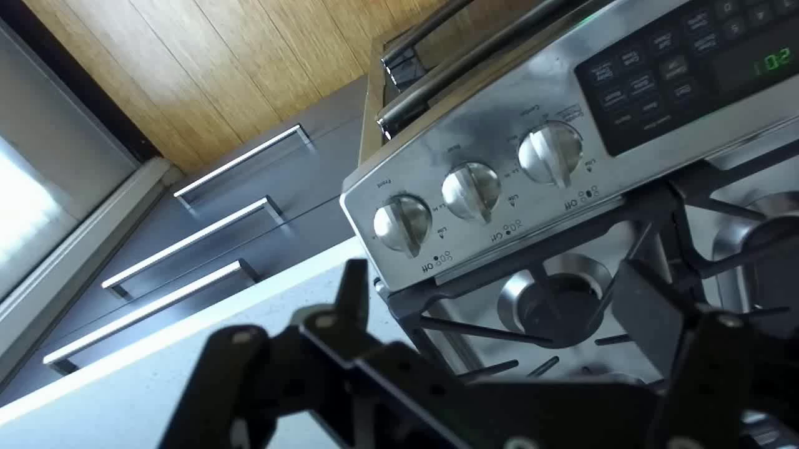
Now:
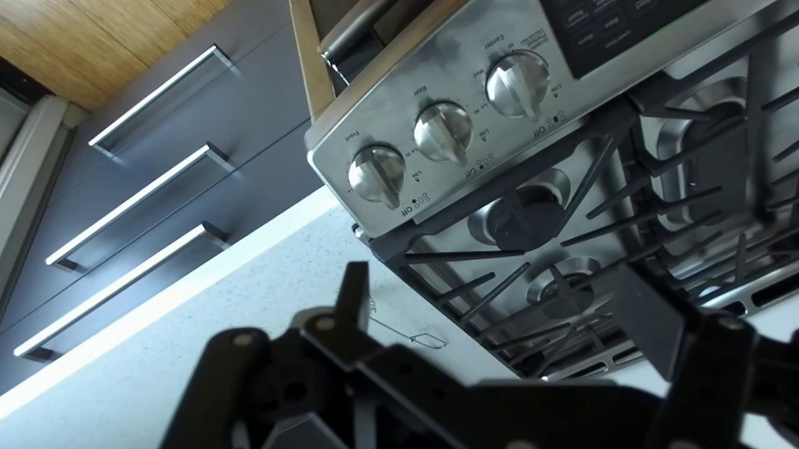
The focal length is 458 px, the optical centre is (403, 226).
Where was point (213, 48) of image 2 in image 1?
[297, 127]
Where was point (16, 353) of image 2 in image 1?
[44, 361]
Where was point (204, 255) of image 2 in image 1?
[232, 291]
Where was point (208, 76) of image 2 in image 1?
[287, 149]
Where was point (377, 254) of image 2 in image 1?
[393, 311]
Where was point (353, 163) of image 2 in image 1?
[381, 210]
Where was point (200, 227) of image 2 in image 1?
[235, 263]
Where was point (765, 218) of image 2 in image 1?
out of view
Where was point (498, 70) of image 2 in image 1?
[530, 136]
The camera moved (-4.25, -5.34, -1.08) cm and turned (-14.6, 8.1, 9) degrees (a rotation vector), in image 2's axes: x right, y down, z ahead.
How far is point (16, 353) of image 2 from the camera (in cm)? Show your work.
Same point in image 1: (44, 361)
Lens distortion: small
With the camera's turn undone = (44, 361) rotated by (14.6, -8.1, -9) degrees = (-27, 312)
Shift in x = -27 − 16 = -43 px
Pixels from centre = -27 − 403 = -430 px
Depth = (focal length × move right − pixels from centre × move ahead) ÷ shift = (458 × (-4.25) − (-430) × (-1.08)) ÷ (-43) = (-1946.5 − 464.4) ÷ (-43) = -2410.9 ÷ (-43) = 56.1 cm
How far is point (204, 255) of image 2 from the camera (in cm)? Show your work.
Same point in image 1: (232, 291)
Lens distortion: small
With the camera's turn undone = (232, 291) rotated by (14.6, -8.1, -9) degrees = (160, 207)
Shift in y = 207 − 255 = -48 px
Pixels from centre = 207 − 226 = -19 px
Depth = (focal length × move down − pixels from centre × move ahead) ÷ shift = (458 × (-5.34) − (-19) × (-1.08)) ÷ (-48) = (-2445.72 − 20.52) ÷ (-48) = -2466.24 ÷ (-48) = 51.4 cm
